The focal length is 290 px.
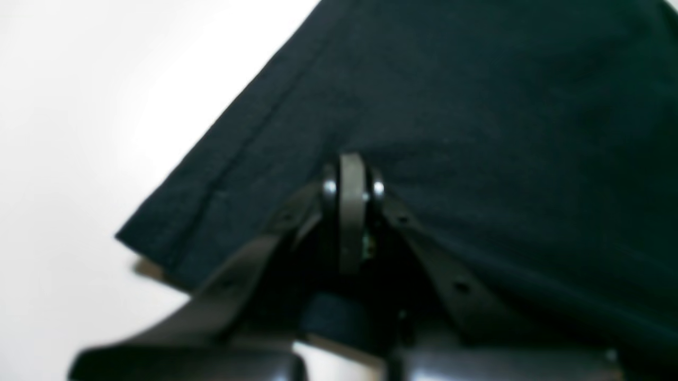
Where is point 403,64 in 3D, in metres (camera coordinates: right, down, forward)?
(0.035, -0.078, 0.173)

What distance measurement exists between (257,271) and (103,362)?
31 mm

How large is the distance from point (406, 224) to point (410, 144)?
67mm

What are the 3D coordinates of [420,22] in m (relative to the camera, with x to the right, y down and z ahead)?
(0.048, -0.108, 0.180)

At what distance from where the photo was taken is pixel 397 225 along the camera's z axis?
84 mm

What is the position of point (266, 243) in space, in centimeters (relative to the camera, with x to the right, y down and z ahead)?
(-2.1, 1.3, 7.5)

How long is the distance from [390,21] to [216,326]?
0.619 ft

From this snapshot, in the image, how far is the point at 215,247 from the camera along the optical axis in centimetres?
12.4

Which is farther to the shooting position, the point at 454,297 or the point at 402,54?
the point at 402,54

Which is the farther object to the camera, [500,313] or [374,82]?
[374,82]

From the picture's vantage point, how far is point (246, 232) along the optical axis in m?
0.13

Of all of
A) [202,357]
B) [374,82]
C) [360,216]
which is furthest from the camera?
[374,82]

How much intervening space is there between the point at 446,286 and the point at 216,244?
0.328 feet

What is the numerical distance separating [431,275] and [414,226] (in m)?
0.02

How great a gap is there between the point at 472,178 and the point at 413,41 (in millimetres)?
95

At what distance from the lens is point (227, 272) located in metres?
0.07

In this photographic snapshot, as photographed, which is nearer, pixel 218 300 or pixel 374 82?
pixel 218 300

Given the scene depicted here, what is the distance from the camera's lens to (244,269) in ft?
0.22

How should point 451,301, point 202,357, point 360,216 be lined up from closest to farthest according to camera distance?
point 202,357, point 451,301, point 360,216

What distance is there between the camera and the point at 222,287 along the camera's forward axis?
0.06 metres

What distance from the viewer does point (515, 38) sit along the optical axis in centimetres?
18.6

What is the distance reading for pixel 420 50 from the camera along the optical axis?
17.5cm

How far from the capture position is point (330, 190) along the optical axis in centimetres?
9.7
